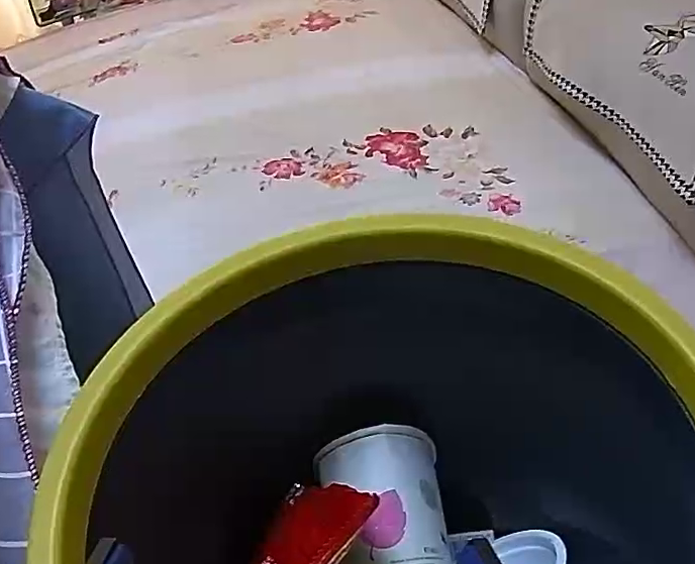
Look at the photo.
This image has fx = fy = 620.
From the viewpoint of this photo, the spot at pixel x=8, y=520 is 17 cm away.
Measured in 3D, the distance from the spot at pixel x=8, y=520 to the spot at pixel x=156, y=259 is 82 cm.
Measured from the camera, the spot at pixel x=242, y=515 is 27 cm away.
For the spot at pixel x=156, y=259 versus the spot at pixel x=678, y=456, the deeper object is the spot at pixel x=156, y=259.
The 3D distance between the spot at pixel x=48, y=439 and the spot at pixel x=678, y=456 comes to 24 cm.
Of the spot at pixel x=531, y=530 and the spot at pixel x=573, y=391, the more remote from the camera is the spot at pixel x=531, y=530.
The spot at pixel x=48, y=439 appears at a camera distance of 22 cm.
